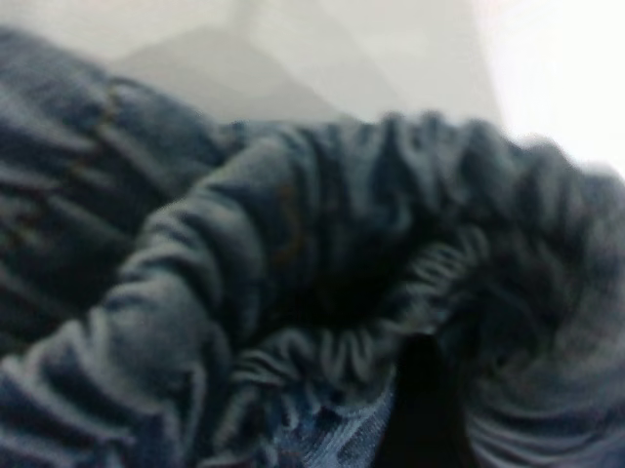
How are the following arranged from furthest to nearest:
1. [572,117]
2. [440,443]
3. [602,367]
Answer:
[572,117] → [602,367] → [440,443]

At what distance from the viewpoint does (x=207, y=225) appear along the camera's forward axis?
0.112 meters

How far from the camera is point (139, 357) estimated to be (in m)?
0.106

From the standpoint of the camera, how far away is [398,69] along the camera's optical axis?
0.431ft

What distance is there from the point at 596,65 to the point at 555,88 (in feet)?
0.064

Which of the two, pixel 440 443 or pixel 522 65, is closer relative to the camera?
pixel 440 443

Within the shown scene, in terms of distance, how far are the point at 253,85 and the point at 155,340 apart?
5.2cm

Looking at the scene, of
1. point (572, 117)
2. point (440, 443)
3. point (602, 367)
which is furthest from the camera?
point (572, 117)

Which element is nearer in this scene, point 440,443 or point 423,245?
point 440,443

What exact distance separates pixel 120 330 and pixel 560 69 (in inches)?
5.16

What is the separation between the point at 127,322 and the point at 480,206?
0.072 m

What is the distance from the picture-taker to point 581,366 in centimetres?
11.9

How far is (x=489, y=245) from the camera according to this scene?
0.123 metres

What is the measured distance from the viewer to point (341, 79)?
0.124m

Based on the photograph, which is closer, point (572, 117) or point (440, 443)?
point (440, 443)

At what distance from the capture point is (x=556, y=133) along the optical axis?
0.170 metres

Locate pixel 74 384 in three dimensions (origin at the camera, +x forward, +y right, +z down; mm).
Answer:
(103, -42, 25)

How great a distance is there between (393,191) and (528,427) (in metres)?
0.055

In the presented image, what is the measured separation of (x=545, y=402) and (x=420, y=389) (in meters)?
0.034

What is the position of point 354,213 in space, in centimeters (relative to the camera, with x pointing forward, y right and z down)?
(12.2, 0.7, -0.6)

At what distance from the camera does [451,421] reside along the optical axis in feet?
0.303

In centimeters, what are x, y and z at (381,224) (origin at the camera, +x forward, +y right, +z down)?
(12.3, 1.3, -0.3)

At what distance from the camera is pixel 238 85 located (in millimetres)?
117
